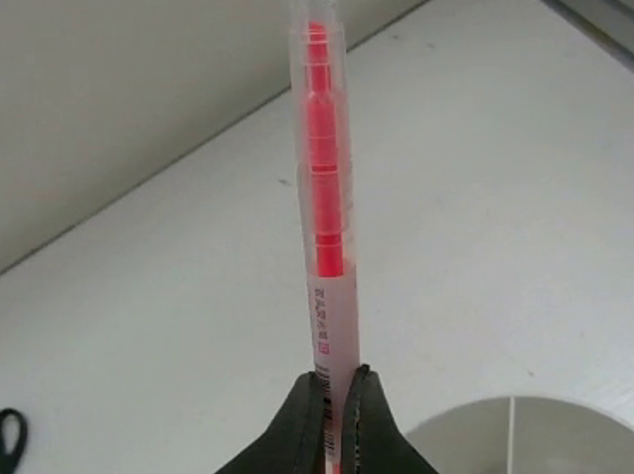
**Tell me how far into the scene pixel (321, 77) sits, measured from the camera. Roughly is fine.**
12 cm

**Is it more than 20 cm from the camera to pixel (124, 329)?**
yep

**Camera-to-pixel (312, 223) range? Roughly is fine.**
13 cm

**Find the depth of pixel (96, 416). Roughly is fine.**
51 cm

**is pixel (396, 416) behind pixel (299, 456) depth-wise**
yep

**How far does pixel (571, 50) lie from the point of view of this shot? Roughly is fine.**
51 cm

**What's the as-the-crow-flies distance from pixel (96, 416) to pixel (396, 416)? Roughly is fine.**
24 cm

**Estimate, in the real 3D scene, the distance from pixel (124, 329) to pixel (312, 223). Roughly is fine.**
46 cm

